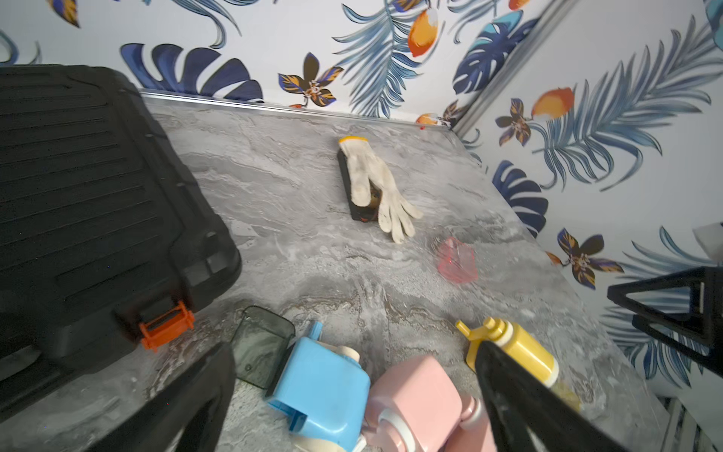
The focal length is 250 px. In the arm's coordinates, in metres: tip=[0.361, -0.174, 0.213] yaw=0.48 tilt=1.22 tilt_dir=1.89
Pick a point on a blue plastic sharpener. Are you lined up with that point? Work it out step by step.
Blue plastic sharpener: pixel (321, 391)
Going straight down, the gripper lands at: (278, 404)
Offset right in the picture ~ 0.033 m
Offset up in the picture ~ 0.009 m
Picture right, in the arm's axes = (cos(yaw), sin(yaw)) = (cos(0.48), sin(0.48)) = (0.887, 0.462)
Picture up, in the arm's axes = (-sin(yaw), cos(yaw)) = (-0.462, 0.887)
Move = offset right * picture right + offset up * picture up = 0.033 * (0.887, 0.462) + 0.009 * (-0.462, 0.887) = (0.025, 0.023) m
New position = tip + move = (0.361, -0.174) + (0.025, 0.023) = (0.386, -0.151) m
Distance to move = sqrt(0.025**2 + 0.023**2) = 0.034 m
Lined up (within 0.02 m)? 0.034 >= 0.02, so no
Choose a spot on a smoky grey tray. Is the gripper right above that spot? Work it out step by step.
Smoky grey tray: pixel (261, 351)
Going straight down, the gripper lands at: (278, 404)
Offset right in the picture ~ -0.016 m
Offset up in the picture ~ 0.045 m
Picture right, in the arm's axes = (cos(yaw), sin(yaw)) = (cos(0.48), sin(0.48)) = (0.887, 0.462)
Picture up, in the arm's axes = (-sin(yaw), cos(yaw)) = (-0.462, 0.887)
Move = offset right * picture right + offset up * picture up = -0.016 * (0.887, 0.462) + 0.045 * (-0.462, 0.887) = (-0.035, 0.033) m
New position = tip + move = (0.361, -0.174) + (-0.035, 0.033) = (0.326, -0.141) m
Distance to move = sqrt((-0.035)**2 + 0.033**2) = 0.048 m
Lined up (within 0.02 m)? 0.048 >= 0.02, so no
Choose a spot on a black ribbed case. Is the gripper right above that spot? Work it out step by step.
Black ribbed case: pixel (98, 196)
Going straight down, the gripper lands at: (278, 404)
Offset right in the picture ~ -0.171 m
Offset up in the picture ~ 0.117 m
Picture right, in the arm's axes = (cos(yaw), sin(yaw)) = (cos(0.48), sin(0.48)) = (0.887, 0.462)
Picture up, in the arm's axes = (-sin(yaw), cos(yaw)) = (-0.462, 0.887)
Move = offset right * picture right + offset up * picture up = -0.171 * (0.887, 0.462) + 0.117 * (-0.462, 0.887) = (-0.206, 0.025) m
New position = tip + move = (0.361, -0.174) + (-0.206, 0.025) = (0.155, -0.149) m
Distance to move = sqrt((-0.206)**2 + 0.025**2) = 0.208 m
Lined up (within 0.02 m)? 0.208 >= 0.02, so no
